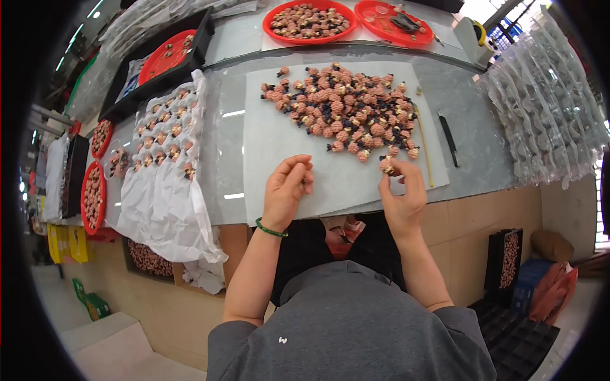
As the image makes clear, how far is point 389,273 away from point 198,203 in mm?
427

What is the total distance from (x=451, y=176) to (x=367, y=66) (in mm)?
313

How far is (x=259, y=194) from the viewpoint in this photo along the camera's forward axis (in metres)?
0.338

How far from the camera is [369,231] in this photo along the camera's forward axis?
57.9 centimetres

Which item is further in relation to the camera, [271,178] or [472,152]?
[472,152]

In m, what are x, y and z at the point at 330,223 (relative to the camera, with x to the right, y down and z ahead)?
(0.050, 0.142, 0.842)

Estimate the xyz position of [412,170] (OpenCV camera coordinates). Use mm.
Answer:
(135, -29, 260)

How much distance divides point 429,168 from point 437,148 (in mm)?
57

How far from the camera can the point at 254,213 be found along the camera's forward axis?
1.101 feet

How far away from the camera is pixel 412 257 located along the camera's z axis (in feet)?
0.934

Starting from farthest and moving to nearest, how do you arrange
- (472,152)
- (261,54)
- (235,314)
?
(261,54)
(472,152)
(235,314)

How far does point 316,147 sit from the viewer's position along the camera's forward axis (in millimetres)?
352

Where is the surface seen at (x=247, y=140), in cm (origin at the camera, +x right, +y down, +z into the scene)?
(-13.8, -9.7, 35.1)

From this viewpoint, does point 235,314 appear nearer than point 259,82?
Yes

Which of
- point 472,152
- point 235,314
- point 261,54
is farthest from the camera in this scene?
point 261,54

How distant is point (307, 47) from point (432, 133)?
1.197 feet

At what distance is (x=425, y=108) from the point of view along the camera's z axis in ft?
1.193

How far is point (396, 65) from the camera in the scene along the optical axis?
0.383 metres

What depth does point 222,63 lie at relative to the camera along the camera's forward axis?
0.395 meters

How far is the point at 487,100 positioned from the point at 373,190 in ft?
1.653

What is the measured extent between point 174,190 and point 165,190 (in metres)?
0.022

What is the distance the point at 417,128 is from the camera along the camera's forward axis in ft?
1.156
